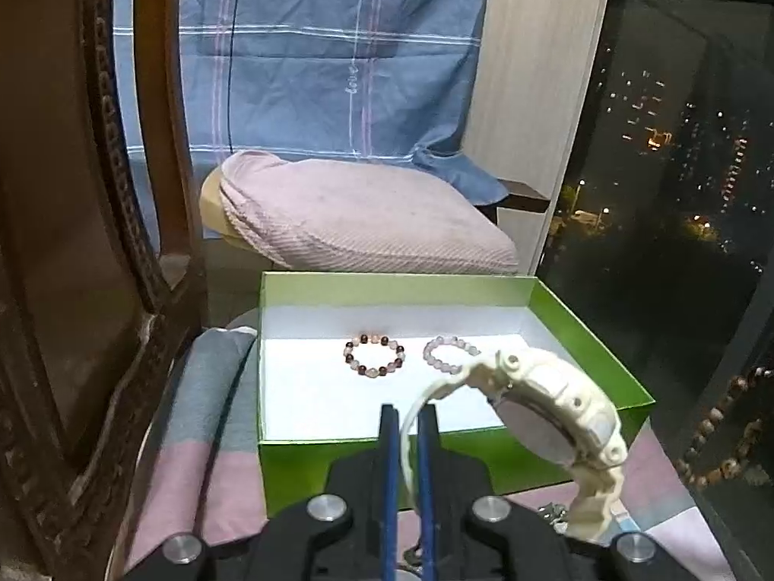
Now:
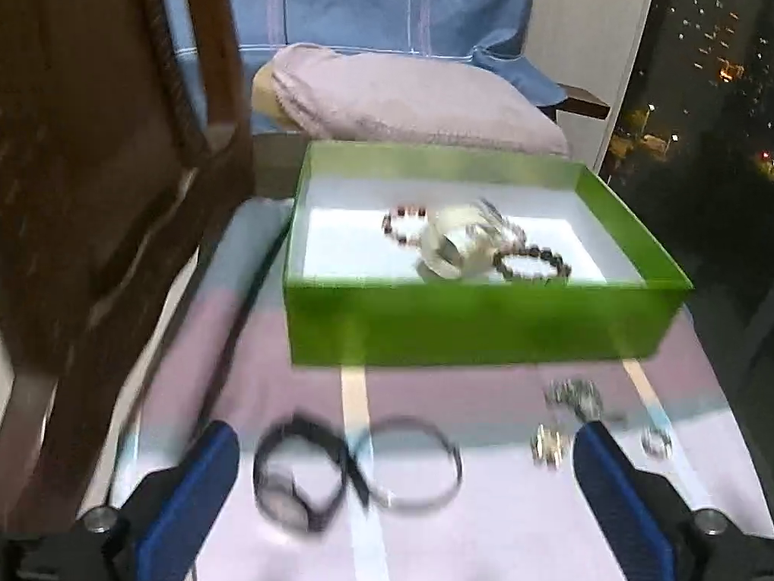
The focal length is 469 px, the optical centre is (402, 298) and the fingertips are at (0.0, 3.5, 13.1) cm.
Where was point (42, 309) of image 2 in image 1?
[24, 495]
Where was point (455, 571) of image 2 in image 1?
out of view
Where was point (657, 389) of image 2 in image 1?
[625, 501]
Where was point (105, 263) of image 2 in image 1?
[75, 428]
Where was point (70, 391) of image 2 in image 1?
[62, 579]
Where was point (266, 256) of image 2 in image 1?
[228, 394]
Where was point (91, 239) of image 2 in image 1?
[59, 403]
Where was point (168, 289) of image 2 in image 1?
[138, 448]
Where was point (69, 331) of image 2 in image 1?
[52, 517]
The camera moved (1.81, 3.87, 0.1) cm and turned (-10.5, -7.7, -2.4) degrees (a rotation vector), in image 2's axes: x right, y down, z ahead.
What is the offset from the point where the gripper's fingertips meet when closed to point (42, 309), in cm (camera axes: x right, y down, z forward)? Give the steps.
Match in image 1: (24, 495)
Lens distortion: too large to triangulate
Estimated depth ≈ 13.6 cm
Right of the camera ≈ -13.4 cm
Down from the camera ≈ 0.4 cm
Offset = (right, down, depth) − fingertips = (-13.4, 0.4, 13.6) − (0.0, 3.5, 13.1) = (-13.4, -3.1, 0.5) cm
If I closed now, would that point be between the fingertips? no
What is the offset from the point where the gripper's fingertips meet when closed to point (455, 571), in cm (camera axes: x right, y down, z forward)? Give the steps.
Match in image 1: out of view, so can't triangulate
Estimated depth ≈ 20.1 cm
Right of the camera ≈ 2.6 cm
Down from the camera ≈ 13.5 cm
Offset = (right, down, depth) − fingertips = (2.6, 13.5, 20.1) − (0.0, 3.5, 13.1) = (2.6, 10.0, 7.0) cm
If I closed now, would that point be between the fingertips? no
